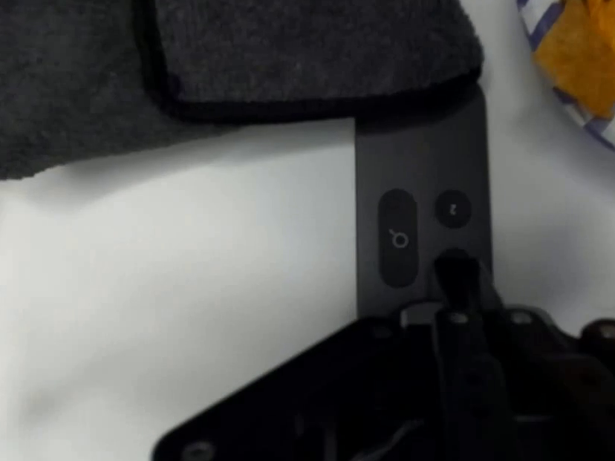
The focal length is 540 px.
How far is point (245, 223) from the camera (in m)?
0.177
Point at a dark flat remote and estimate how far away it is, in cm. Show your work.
Position in the image: (425, 158)
Edges: (355, 203), (489, 198)
Size in pixels = √((489 - 355)² + (203 - 198)²) = 134 px
Actual size ≈ 4.6 cm
Depth = focal length · actual size / size in pixels = 540 · 4.6 / 134 = 18.5 cm
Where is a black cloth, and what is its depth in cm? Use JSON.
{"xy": [314, 38], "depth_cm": 15.1}
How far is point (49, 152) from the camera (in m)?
0.139
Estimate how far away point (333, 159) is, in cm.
18.3
